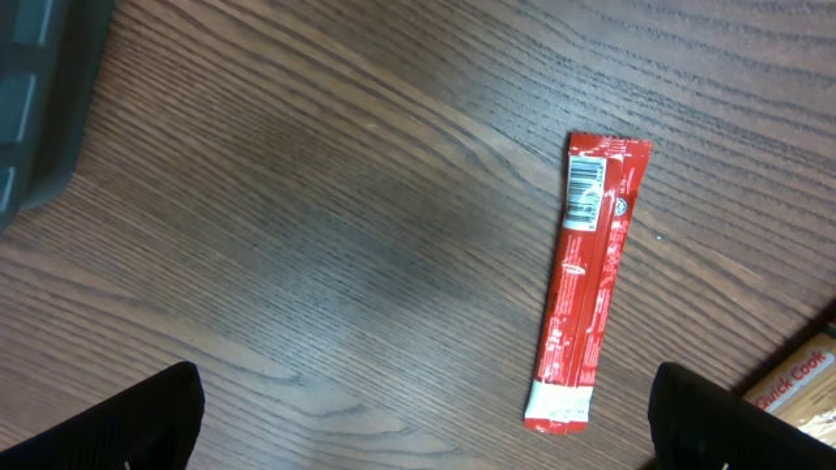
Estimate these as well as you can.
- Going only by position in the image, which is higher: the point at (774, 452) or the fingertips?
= the fingertips
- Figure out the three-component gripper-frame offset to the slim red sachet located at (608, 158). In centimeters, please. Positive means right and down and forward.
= +8.4, -2.1, +11.3
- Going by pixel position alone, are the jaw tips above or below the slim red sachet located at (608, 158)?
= below
